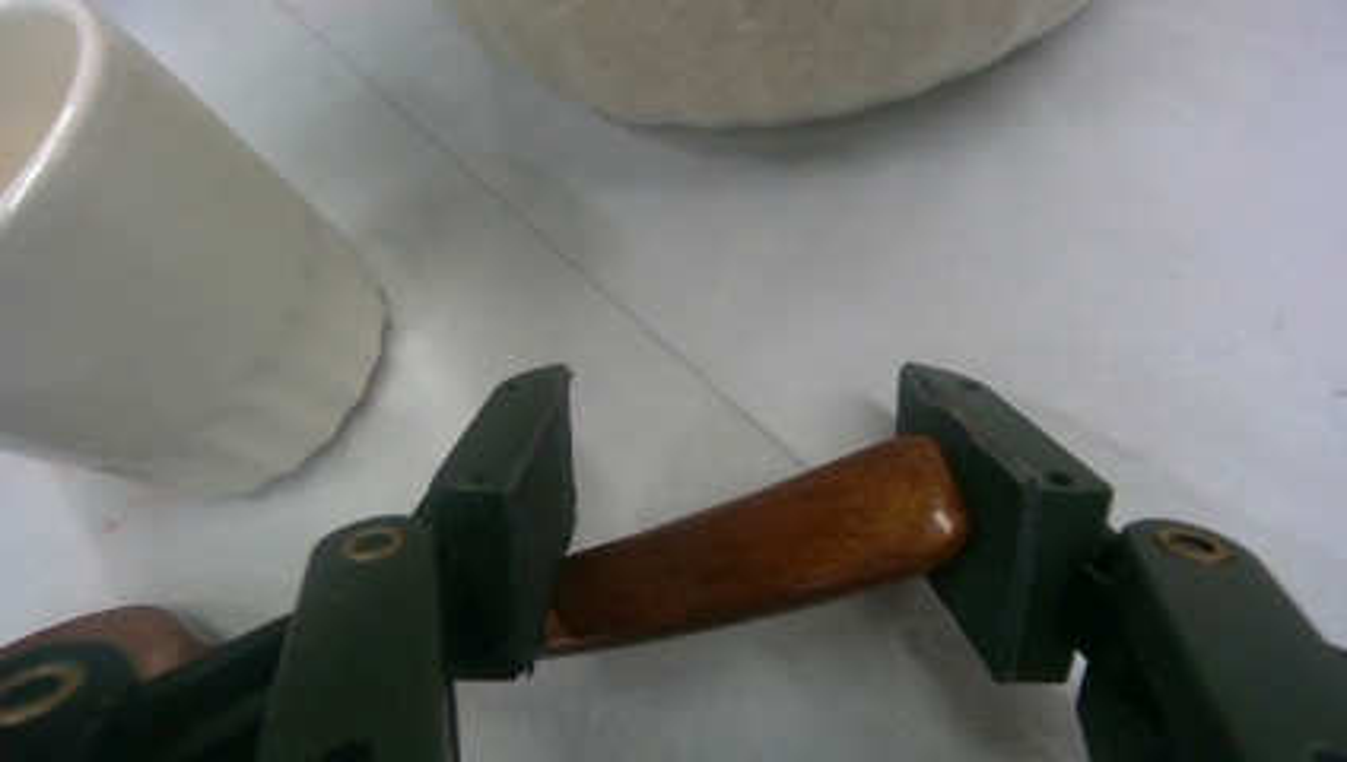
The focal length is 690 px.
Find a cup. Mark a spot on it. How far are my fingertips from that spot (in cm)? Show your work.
Where the fingertips would meet: pixel (726, 420), depth ≈ 11.2 cm
Cup: pixel (144, 300), depth ≈ 9.5 cm
Forward = object depth - fingertip depth = 9.5 - 11.2 = -1.7 cm
Right of the fingertips ≈ -8.2 cm
Down from the fingertips ≈ -1.8 cm
Straight-line distance = √(forward² + right² + down²) = √((-1.7)² + (-8.2)² + (-1.8)²) = 8.6 cm
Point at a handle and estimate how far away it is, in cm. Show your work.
Location: (764, 550)
Opposite edges: (731, 504), (770, 611)
Apparent span = √((770 - 731)² + (611 - 504)²) = 114 px
Actual span ≈ 1.3 cm
Distance = focal length × actual span / apparent span = 690 × 1.3 / 114 = 7.9 cm
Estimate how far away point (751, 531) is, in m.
0.080
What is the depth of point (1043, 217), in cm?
12.1
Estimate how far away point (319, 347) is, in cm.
12.5
